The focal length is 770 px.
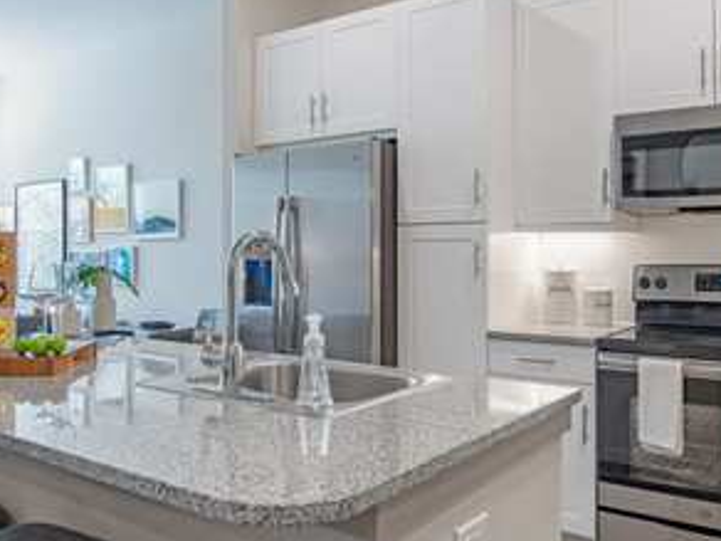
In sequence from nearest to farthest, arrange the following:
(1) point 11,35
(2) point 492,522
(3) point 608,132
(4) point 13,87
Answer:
(2) point 492,522 < (3) point 608,132 < (1) point 11,35 < (4) point 13,87

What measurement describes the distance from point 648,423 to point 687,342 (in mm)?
333

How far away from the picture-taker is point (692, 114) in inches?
115

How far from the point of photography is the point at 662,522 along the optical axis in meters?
2.81

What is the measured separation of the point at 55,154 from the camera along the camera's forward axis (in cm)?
622

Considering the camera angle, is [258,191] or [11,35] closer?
[258,191]

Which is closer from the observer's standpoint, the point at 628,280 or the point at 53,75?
the point at 628,280

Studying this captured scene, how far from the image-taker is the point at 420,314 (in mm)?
3370

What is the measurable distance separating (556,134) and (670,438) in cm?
129

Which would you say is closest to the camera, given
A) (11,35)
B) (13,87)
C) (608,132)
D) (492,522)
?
(492,522)

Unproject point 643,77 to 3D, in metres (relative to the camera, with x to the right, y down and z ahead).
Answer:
(1.11, -0.77, 3.06)

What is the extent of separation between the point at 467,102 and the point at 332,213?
0.77m

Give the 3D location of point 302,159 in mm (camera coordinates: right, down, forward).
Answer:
(-272, -516, 3514)

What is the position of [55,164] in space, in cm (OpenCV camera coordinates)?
(-253, -88, 622)

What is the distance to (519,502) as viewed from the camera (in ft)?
5.34

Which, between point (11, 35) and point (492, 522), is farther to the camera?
point (11, 35)

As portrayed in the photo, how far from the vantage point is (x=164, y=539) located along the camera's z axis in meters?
1.43

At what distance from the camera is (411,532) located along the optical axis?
125cm

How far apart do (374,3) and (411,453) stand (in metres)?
3.43

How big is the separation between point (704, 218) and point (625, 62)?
71 cm

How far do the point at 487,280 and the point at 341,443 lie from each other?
1967 mm

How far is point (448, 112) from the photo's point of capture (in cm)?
327

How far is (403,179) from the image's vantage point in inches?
134
